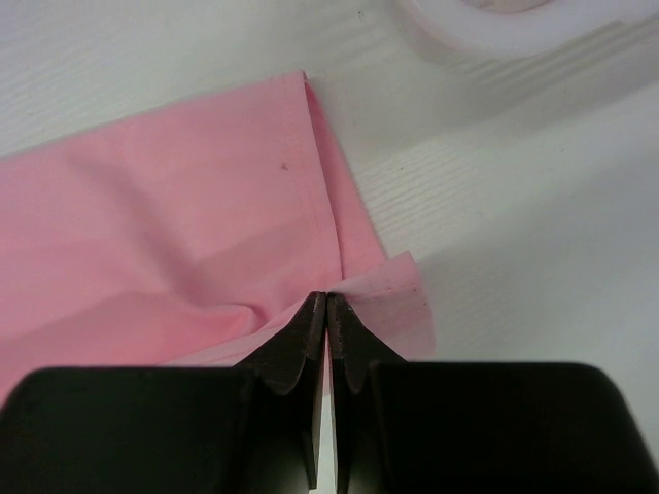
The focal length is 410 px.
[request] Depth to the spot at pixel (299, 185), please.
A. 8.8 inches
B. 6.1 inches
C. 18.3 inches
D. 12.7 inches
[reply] A
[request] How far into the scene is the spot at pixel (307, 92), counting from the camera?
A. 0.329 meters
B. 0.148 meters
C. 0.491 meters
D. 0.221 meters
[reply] D
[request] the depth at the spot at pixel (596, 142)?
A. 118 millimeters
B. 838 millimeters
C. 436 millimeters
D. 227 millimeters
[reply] D
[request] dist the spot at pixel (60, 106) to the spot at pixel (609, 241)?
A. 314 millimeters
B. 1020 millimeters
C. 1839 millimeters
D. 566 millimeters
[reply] A
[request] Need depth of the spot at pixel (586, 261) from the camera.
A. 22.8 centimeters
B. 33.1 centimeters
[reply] A
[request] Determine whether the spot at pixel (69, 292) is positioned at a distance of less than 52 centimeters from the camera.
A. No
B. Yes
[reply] B
